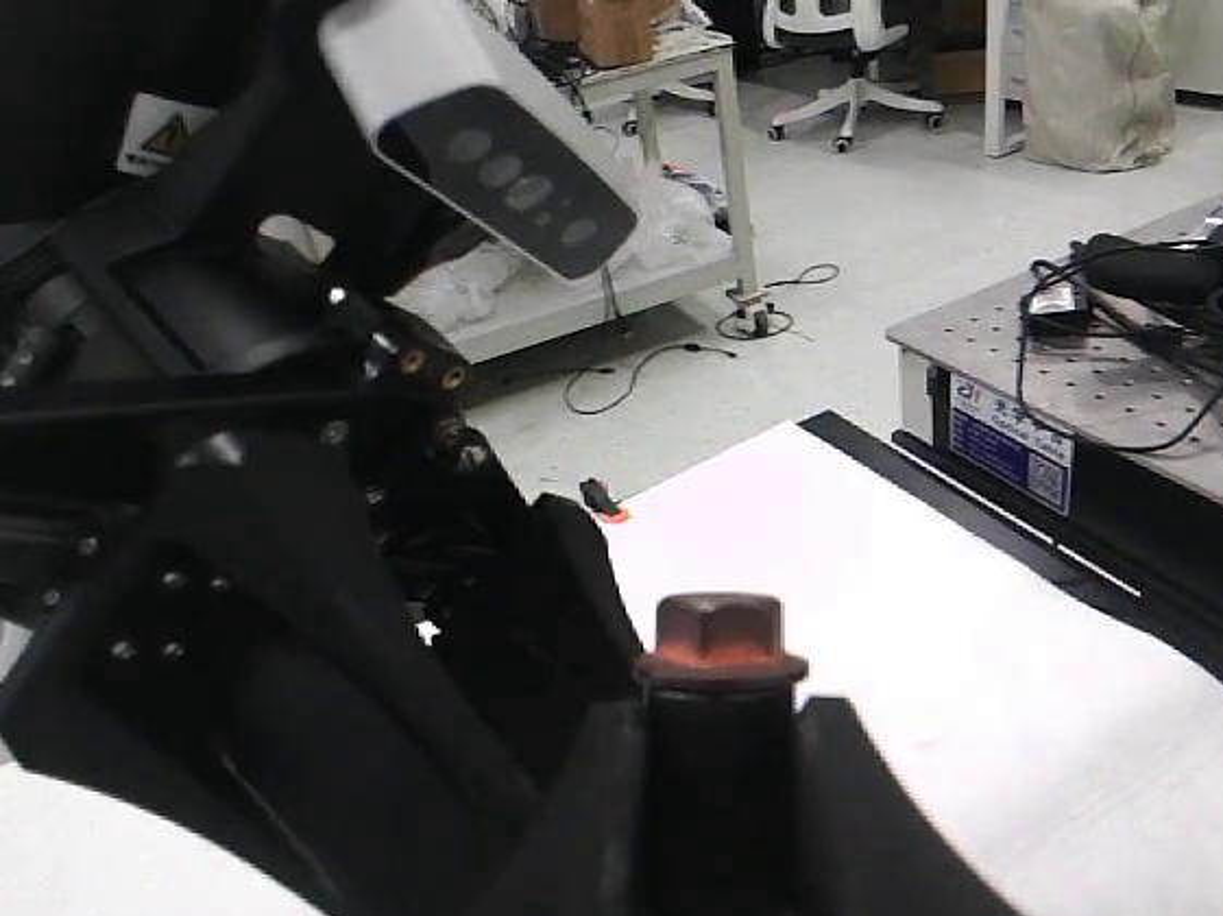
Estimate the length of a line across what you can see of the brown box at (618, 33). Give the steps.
Actual size ≈ 15.4 cm
Edges: (580, 33), (652, 33)
Size in the image = 652 − 580 = 72 px
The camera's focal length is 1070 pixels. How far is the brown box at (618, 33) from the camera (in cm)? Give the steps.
Distance = focal length × actual size / size in the image = 1070 × 15.4 / 72 = 228.9 cm
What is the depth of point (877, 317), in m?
2.70
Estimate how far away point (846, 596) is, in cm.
63.5
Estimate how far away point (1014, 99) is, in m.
3.67
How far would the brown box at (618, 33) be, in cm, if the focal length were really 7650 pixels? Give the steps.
Distance = focal length × actual size / size in the image = 7650 × 15.4 / 72 = 1636.2 cm
